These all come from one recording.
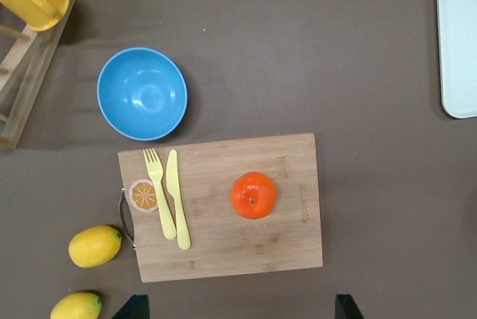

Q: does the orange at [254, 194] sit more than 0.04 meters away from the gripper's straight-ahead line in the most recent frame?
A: no
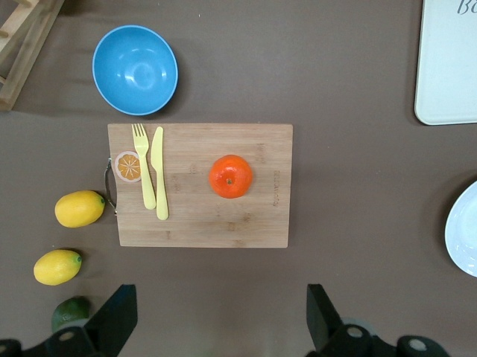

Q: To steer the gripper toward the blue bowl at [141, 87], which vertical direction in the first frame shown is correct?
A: up
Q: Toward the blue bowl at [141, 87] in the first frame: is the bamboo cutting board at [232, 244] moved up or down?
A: up
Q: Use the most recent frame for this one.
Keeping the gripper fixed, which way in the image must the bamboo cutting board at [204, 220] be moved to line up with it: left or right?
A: right
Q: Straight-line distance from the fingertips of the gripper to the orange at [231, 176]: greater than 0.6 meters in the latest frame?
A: no
